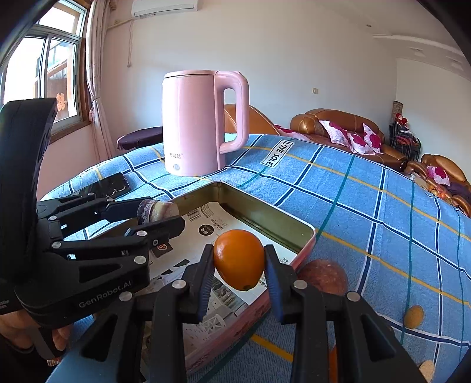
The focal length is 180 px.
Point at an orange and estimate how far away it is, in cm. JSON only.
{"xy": [239, 253], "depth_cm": 10.1}
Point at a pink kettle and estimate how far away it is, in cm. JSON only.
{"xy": [195, 146], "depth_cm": 33.1}
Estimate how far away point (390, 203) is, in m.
0.238
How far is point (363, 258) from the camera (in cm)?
17.8
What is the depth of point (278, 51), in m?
1.710
